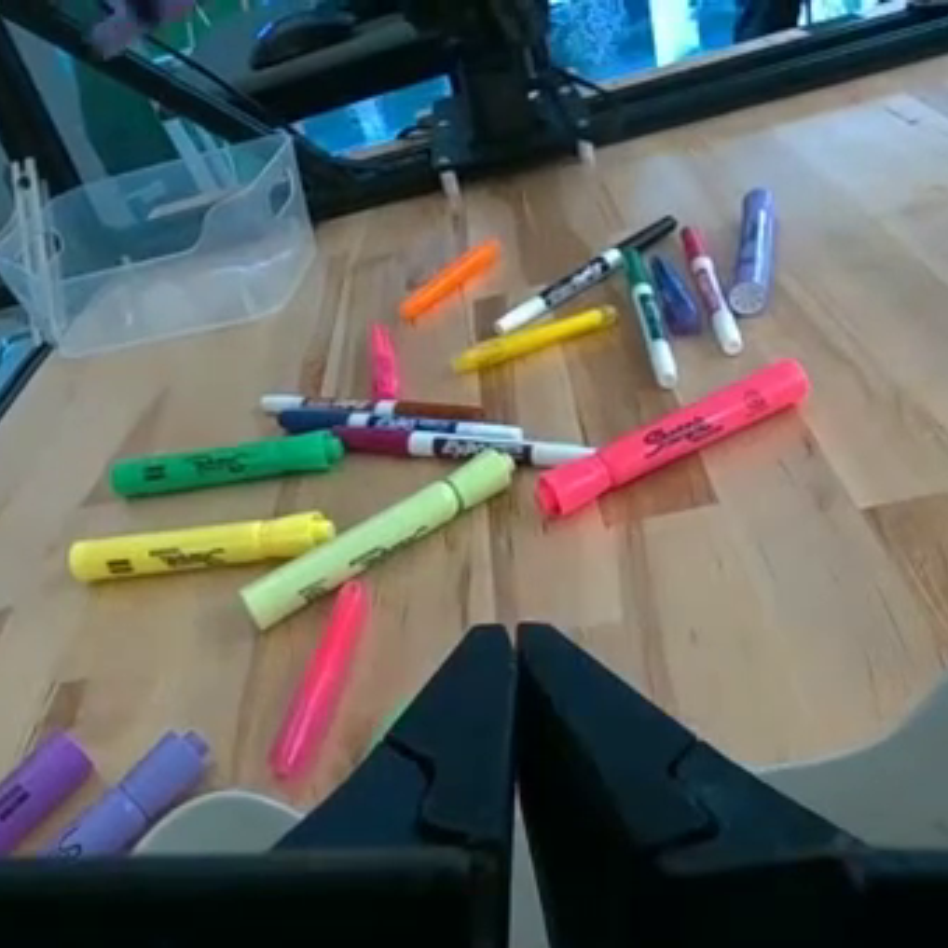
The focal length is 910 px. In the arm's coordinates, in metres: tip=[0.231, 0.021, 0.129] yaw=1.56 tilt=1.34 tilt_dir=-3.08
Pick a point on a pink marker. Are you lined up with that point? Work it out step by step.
Pink marker: pixel (325, 672)
Spot straight below the gripper: below the picture
Offset right in the picture ≈ -0.089 m
Offset up in the picture ≈ 0.147 m
Picture right, in the arm's axes = (cos(yaw), sin(yaw)) = (cos(1.56), sin(1.56)) = (0.011, 1.000)
Picture up, in the arm's axes = (-sin(yaw), cos(yaw)) = (-1.000, 0.011)
Move = offset right · picture right + offset up · picture up = -0.089 · (0.011, 1.000) + 0.147 · (-1.000, 0.011) = (-0.148, -0.087) m
New position = tip + move = (0.231, 0.021) + (-0.148, -0.087) = (0.083, -0.066) m
Distance to move = √((-0.148)² + (-0.087)²) = 0.172 m
Lined up (within 0.02 m)? 0.172 ≥ 0.02, so no
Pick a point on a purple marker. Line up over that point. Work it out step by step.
Purple marker: pixel (110, 826)
Spot straight below the gripper: below the picture
Offset right in the picture ≈ -0.151 m
Offset up in the picture ≈ 0.092 m
Picture right, in the arm's axes = (cos(yaw), sin(yaw)) = (cos(1.56), sin(1.56)) = (0.011, 1.000)
Picture up, in the arm's axes = (-sin(yaw), cos(yaw)) = (-1.000, 0.011)
Move = offset right · picture right + offset up · picture up = -0.151 · (0.011, 1.000) + 0.092 · (-1.000, 0.011) = (-0.094, -0.150) m
New position = tip + move = (0.231, 0.021) + (-0.094, -0.150) = (0.137, -0.129) m
Distance to move = √((-0.094)² + (-0.150)²) = 0.177 m
Lined up before the move (within 0.02 m)? 0.177 ≥ 0.02, so no
